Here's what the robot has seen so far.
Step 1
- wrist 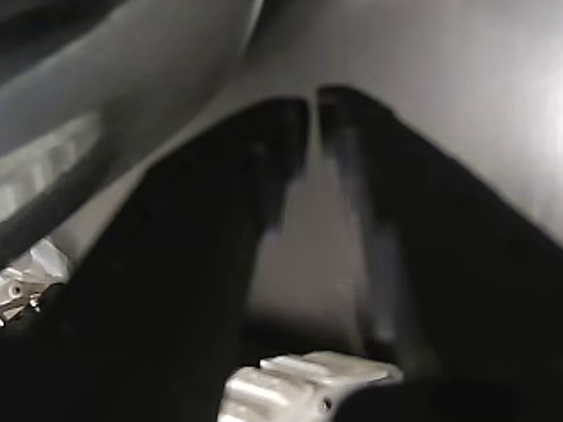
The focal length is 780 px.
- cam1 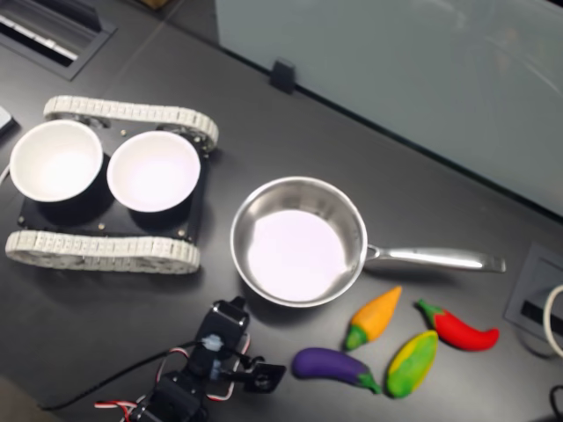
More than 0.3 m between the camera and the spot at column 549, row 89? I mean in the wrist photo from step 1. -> No.
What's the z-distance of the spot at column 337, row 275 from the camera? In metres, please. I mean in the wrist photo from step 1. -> 0.226 m.
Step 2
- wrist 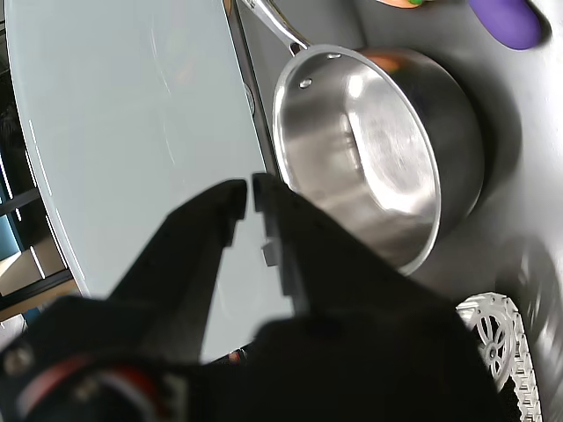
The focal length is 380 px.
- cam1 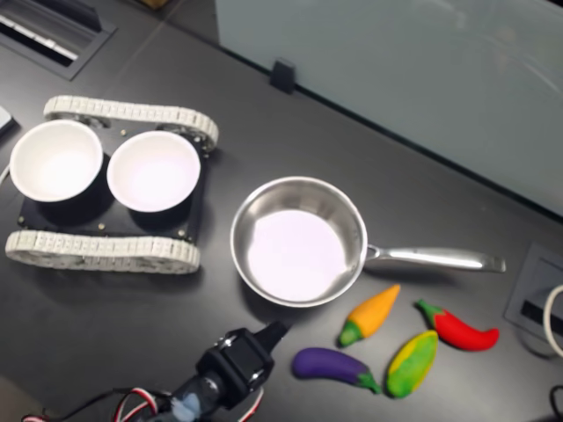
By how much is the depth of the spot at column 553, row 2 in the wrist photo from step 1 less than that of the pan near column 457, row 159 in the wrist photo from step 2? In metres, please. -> 0.125 m.
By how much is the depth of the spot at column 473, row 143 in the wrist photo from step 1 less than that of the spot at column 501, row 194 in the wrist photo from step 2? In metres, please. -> 0.131 m.
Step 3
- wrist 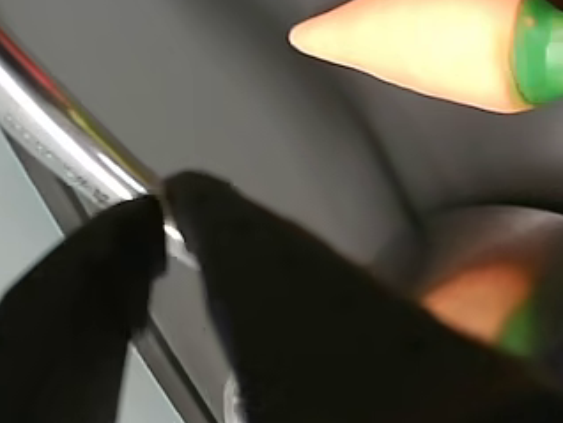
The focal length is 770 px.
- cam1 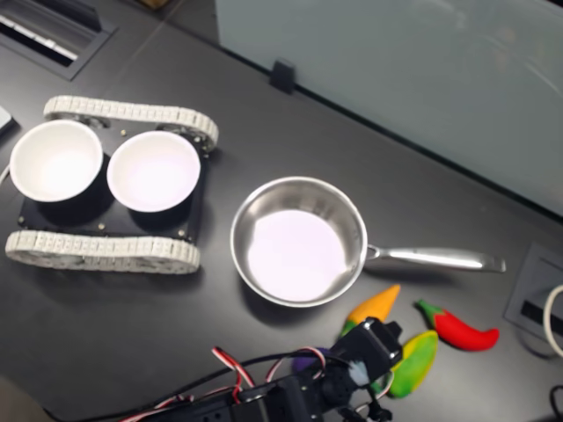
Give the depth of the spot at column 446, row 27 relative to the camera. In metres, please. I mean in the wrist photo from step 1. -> 0.148 m.
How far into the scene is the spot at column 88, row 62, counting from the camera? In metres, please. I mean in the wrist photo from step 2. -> 0.475 m.
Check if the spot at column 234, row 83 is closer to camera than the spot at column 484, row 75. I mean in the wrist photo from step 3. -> No.
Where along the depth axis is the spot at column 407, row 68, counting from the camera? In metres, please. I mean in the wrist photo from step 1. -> 0.161 m.
